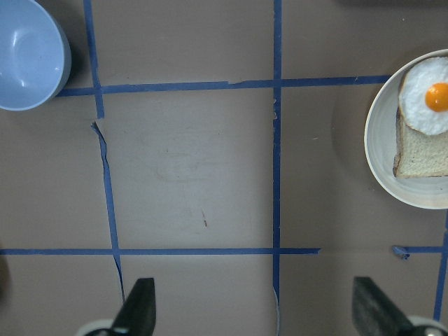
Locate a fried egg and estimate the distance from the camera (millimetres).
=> column 427, row 101, 393 mm
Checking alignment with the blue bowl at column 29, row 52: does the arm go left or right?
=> left
